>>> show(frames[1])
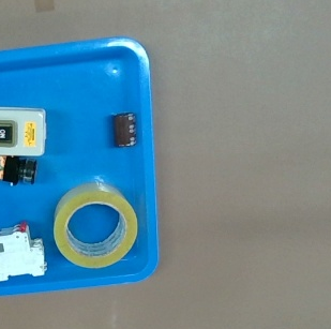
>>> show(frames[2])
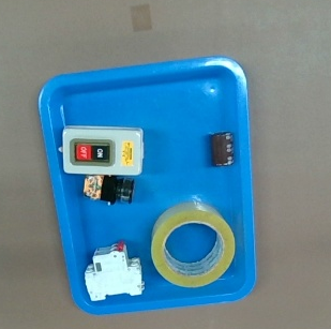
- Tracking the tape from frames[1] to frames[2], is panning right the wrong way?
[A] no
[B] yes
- [A] no
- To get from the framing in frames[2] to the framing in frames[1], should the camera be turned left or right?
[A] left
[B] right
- [B] right
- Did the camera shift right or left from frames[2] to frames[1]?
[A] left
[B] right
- [B] right
